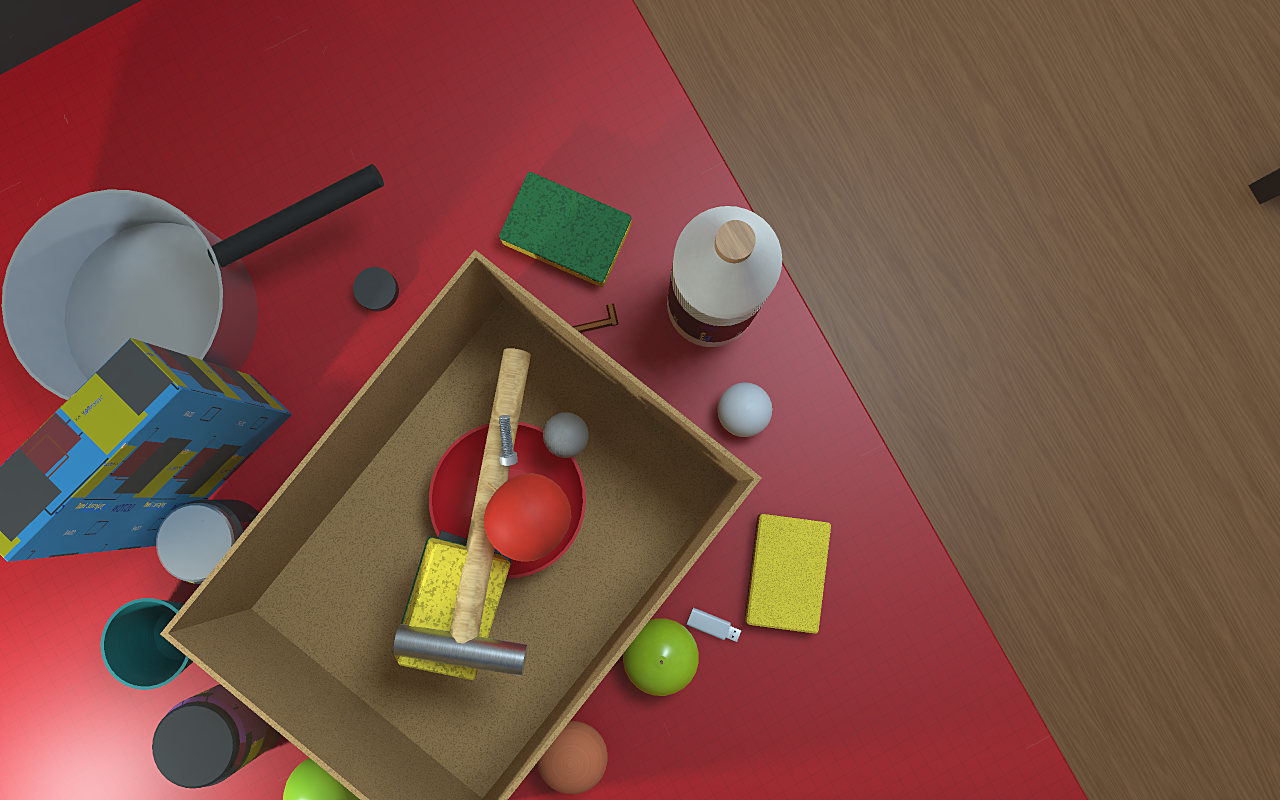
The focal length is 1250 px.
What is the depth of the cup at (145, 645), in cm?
112.5
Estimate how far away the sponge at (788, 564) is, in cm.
119.4
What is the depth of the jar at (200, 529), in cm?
107.3
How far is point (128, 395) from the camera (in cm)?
93.3
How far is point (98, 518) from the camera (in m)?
1.012
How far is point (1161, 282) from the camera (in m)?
2.003
